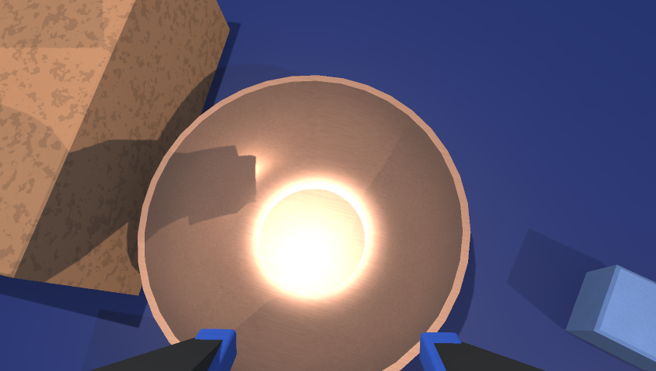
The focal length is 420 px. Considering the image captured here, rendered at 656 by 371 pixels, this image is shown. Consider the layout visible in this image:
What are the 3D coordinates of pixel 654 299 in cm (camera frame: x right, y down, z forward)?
(13.2, 4.6, 16.8)

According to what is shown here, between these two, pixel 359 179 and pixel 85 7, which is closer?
pixel 85 7

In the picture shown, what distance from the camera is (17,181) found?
0.494 feet

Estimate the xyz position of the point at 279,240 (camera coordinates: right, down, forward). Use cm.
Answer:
(-2.5, 2.9, 21.5)

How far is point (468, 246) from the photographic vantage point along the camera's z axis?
16.4cm

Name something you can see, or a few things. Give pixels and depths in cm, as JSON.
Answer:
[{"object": "block", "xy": [617, 314], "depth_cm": 16.7}, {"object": "bowl", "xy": [306, 228], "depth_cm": 21.6}, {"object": "box", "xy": [93, 127], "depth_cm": 16.3}]

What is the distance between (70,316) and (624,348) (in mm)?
258

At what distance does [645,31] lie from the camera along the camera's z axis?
239 mm

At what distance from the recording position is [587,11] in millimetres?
247

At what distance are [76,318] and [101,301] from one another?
0.01m

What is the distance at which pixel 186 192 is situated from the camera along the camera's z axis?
0.20 metres

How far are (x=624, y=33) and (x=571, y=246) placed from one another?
5.26 inches

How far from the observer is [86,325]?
0.21 m

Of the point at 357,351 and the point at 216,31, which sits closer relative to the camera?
the point at 357,351

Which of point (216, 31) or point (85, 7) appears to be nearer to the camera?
point (85, 7)

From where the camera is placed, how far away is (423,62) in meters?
0.25

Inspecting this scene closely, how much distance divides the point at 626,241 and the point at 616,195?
24 mm

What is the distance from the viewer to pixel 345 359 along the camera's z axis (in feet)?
0.58
